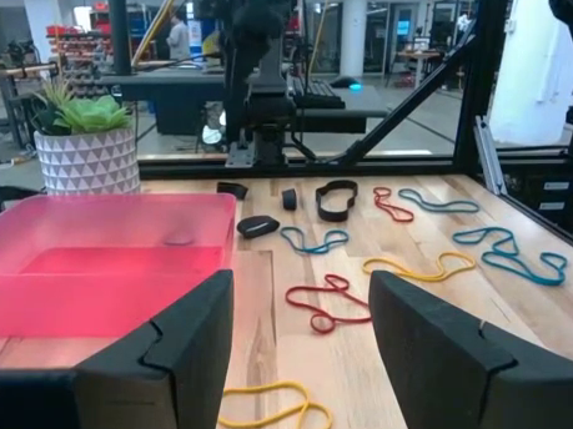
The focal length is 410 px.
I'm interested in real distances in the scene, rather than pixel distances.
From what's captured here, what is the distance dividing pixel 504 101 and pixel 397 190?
3.283 m

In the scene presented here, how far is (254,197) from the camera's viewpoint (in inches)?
24.43

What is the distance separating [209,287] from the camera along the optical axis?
9.1 cm

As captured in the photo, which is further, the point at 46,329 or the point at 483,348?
the point at 46,329

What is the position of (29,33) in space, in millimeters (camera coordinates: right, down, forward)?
(-2430, -1718, 3684)

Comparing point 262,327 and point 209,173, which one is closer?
point 262,327

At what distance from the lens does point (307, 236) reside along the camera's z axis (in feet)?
1.669

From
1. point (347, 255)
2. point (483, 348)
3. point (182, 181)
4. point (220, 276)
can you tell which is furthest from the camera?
point (182, 181)

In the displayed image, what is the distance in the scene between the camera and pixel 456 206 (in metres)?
0.617

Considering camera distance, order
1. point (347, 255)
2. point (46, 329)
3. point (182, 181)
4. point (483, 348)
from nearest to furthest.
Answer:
point (483, 348), point (46, 329), point (347, 255), point (182, 181)

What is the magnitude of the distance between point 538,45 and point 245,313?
3.652 m

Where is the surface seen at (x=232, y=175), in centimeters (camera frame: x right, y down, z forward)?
(-10.4, -7.6, 77.7)

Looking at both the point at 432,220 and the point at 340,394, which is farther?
the point at 432,220

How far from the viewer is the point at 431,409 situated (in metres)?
0.076

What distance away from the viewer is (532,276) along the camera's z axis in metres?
0.436

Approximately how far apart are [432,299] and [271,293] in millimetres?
323

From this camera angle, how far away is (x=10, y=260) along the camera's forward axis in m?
0.434

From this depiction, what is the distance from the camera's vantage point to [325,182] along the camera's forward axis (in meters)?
0.687

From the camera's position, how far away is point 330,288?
1.339ft

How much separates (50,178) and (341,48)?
3.683 m

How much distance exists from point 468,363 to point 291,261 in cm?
39.3

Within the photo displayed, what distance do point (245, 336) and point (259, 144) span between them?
460 millimetres

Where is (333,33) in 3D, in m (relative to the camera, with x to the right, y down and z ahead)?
(0.426, -1.647, 3.694)
